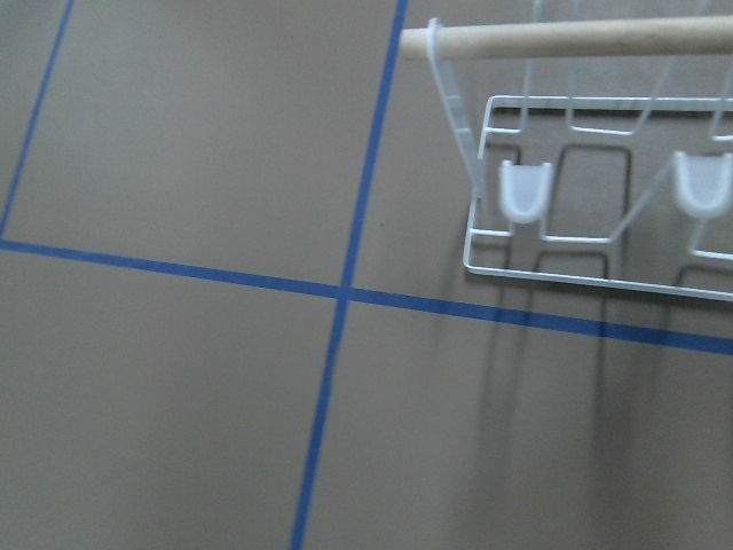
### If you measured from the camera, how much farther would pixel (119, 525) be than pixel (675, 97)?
Looks like 6.6 centimeters.

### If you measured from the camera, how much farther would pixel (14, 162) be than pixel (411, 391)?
Looks like 19.1 centimeters.

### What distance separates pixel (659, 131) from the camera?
Around 35.7 centimeters.

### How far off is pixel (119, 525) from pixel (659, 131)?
Around 50.0 centimeters, point to point.

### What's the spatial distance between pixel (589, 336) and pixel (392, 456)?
Roughly 15.5 centimeters.

